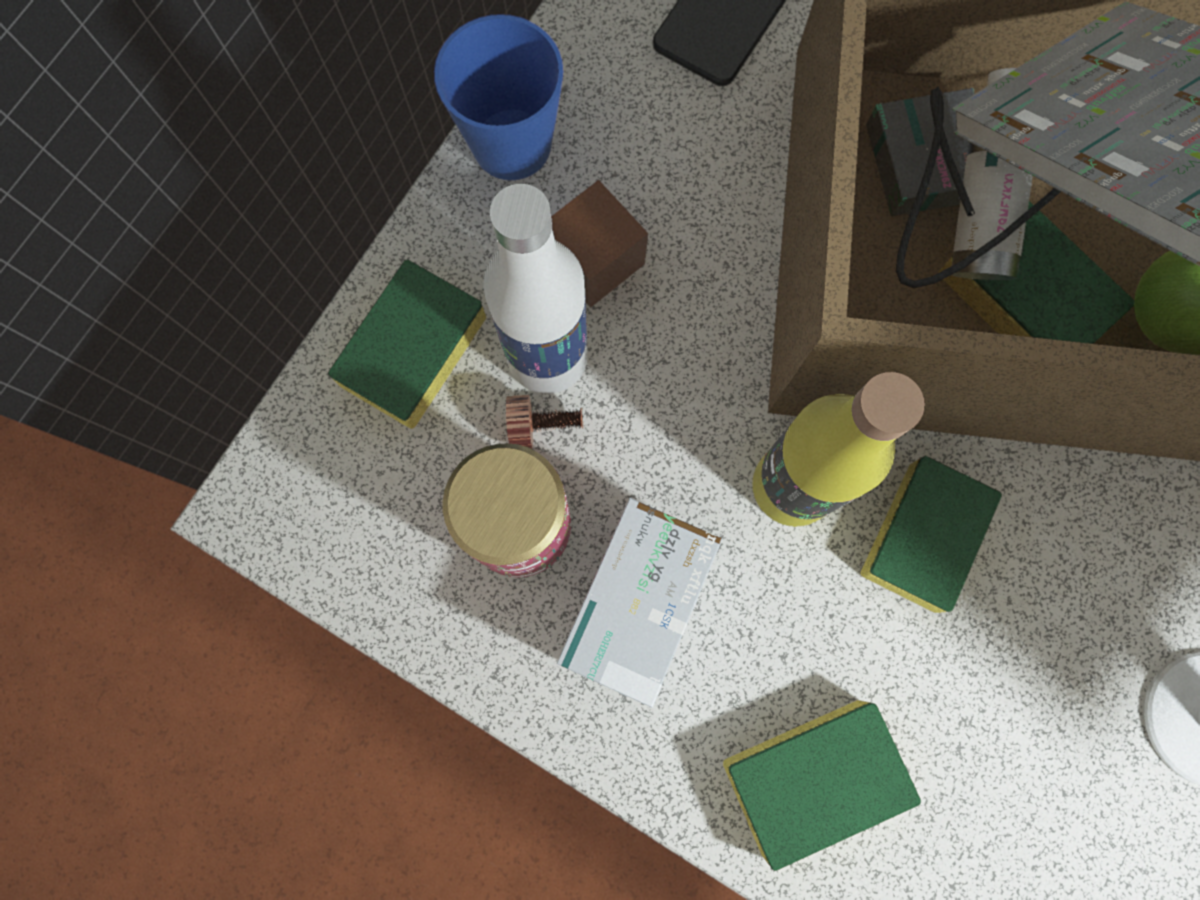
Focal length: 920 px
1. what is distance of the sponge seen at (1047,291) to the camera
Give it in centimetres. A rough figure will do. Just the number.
65
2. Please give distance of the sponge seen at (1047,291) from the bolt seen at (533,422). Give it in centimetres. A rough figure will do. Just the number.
38
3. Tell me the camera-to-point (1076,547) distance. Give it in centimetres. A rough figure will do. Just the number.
65
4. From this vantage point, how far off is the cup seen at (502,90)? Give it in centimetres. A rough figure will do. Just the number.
70
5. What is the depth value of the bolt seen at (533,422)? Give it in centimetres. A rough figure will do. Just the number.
65
